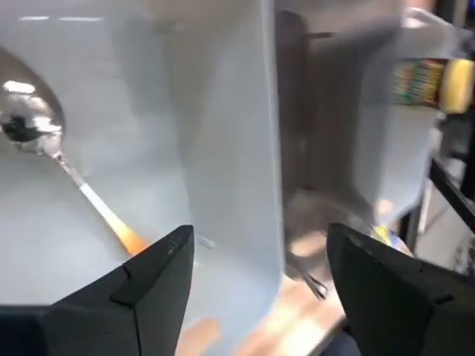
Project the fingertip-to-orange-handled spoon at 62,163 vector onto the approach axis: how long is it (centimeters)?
5.7 centimeters
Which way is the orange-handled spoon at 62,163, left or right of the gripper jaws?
left
